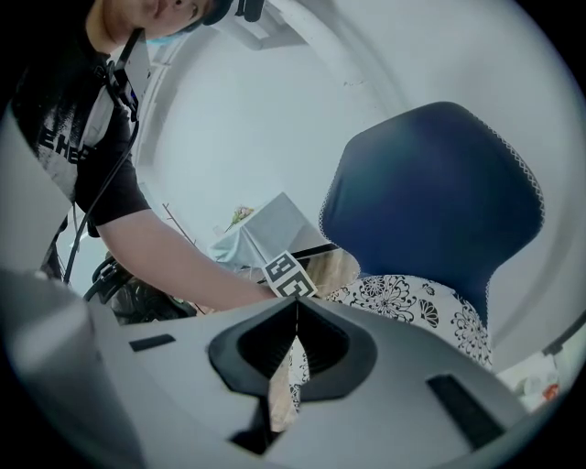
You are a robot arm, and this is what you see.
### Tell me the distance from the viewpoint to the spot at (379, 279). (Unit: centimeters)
Roughly 32.6 centimeters.

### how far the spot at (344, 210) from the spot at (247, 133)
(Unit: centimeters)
That's roughly 123.0 centimeters.

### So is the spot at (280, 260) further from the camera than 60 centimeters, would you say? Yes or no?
no

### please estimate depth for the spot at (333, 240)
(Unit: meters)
About 0.389 meters.

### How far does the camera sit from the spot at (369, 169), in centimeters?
The camera is 26.8 centimeters from the spot at (369, 169).

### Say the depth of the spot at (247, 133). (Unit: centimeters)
106.1 centimeters, roughly.

